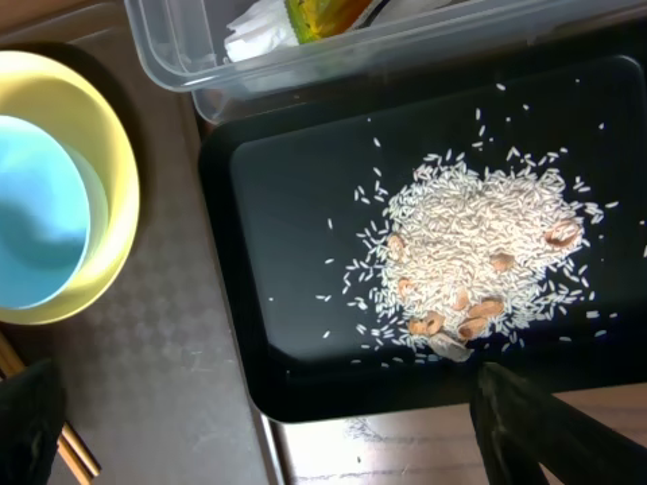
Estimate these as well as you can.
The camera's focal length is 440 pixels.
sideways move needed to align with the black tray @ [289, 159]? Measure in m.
0.016 meters to the right

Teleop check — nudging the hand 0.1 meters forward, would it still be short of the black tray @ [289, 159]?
Yes

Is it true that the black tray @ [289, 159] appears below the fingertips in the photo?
No

